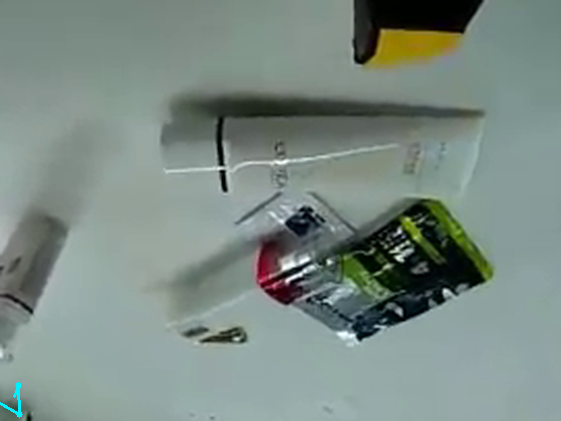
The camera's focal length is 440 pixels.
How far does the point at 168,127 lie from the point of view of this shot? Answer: About 24.1 cm.
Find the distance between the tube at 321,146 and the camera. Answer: 23.7 cm or so.
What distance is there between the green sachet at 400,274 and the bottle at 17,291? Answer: Best guess: 29.4 cm.
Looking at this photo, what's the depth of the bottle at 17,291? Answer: Around 27.2 cm.
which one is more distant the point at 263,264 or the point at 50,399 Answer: The point at 50,399 is further away.
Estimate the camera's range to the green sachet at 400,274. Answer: I'd say 33.7 cm.
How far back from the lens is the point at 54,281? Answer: It's about 40.0 cm away.
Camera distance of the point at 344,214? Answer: About 30.4 cm from the camera.
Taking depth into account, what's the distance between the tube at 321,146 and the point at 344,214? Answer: 8.0 cm
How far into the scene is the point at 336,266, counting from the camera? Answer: Close to 33.0 cm.
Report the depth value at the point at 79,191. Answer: 30.3 cm, roughly.
